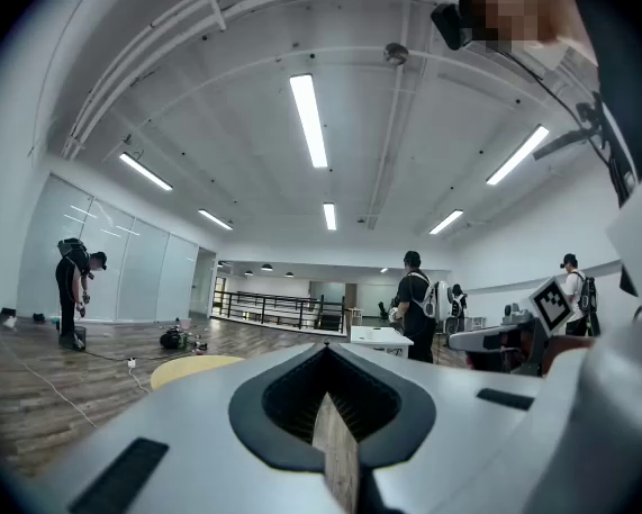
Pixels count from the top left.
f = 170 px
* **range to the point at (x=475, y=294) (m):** 3.69
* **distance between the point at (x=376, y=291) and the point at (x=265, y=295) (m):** 3.92
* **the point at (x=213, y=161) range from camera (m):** 3.14
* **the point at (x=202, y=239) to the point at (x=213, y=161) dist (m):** 2.75
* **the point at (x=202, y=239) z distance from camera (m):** 4.92
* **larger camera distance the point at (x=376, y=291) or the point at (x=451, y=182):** point at (x=376, y=291)
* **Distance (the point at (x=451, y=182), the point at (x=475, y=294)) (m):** 3.14
